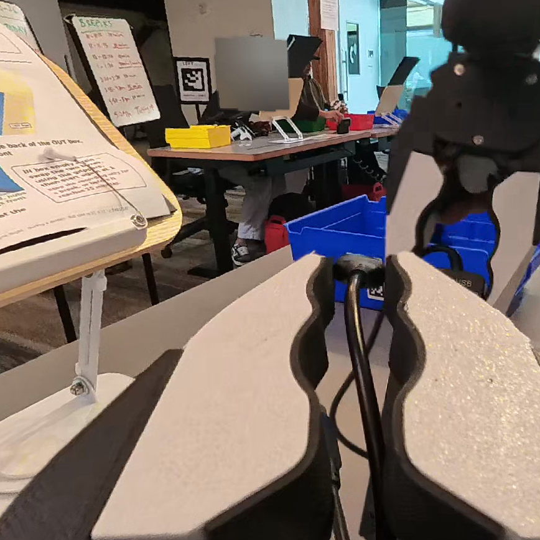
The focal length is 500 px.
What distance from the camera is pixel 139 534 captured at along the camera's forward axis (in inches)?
2.56

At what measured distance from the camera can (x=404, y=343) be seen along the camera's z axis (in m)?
0.097

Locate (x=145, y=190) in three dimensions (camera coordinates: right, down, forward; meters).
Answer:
(-0.095, -0.064, 0.455)

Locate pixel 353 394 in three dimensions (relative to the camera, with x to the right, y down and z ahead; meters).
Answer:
(0.086, 0.121, 0.463)

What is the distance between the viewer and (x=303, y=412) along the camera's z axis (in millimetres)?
79

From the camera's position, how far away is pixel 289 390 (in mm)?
84

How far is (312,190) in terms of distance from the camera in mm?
3974

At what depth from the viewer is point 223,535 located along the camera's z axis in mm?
63

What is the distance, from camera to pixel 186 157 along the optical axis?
2706mm

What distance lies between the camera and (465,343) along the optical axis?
88mm

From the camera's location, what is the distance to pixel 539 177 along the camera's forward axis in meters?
0.261
